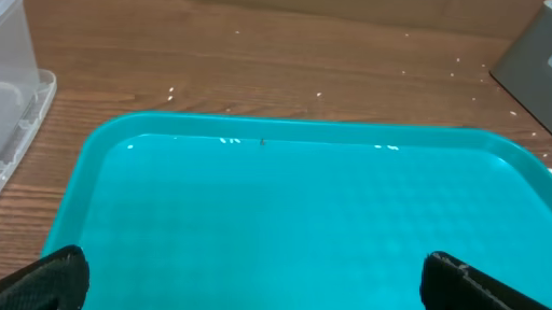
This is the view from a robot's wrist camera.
> How much distance separates the camera from the teal tray near 309,215, in cm? Roughly is fine. Return JSON.
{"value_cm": 27}
> If you measured from the camera, how much farther would pixel 257,84 be than pixel 378,272, in cm? Roughly is fine. Return JSON.
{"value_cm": 14}
> what depth is pixel 133,287 at
[cm] Roughly is fine. Return JSON.
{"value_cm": 21}
> I need the actual distance from pixel 451,296 to the teal tray near 309,215, not the on-screen one. [cm] Roughly is fine. Return JSON.
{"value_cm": 19}
